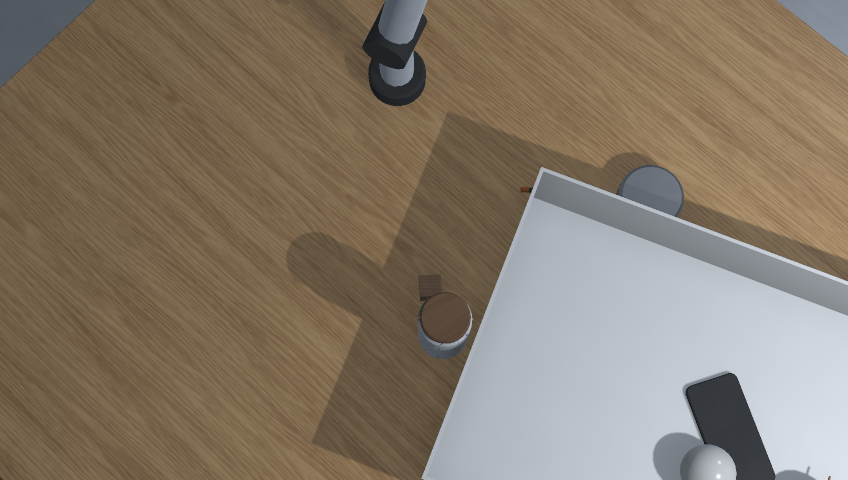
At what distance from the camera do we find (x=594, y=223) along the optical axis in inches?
53.87

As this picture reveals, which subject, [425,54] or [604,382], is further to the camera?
[425,54]

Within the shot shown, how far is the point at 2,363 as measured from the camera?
1.326 metres

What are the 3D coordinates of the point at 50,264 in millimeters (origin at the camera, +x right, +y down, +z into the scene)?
(-491, 32, 1356)

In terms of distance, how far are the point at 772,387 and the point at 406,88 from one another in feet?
2.011

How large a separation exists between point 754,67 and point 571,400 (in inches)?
20.81

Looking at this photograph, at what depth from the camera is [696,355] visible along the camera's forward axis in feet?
4.357

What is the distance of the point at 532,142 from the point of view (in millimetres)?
1397

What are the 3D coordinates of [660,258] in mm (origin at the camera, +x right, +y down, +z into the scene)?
(311, 24, 1357)

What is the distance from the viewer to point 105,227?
4.489ft

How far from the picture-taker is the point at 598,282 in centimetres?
135.0

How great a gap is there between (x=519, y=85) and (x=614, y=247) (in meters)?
0.258

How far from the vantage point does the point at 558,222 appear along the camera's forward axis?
4.490ft

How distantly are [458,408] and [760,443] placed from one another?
38.1 cm

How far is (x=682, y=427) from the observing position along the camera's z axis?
1.307m

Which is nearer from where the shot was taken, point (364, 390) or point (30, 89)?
point (364, 390)

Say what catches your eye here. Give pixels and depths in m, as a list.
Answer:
- block [429, 286]: 1.322 m
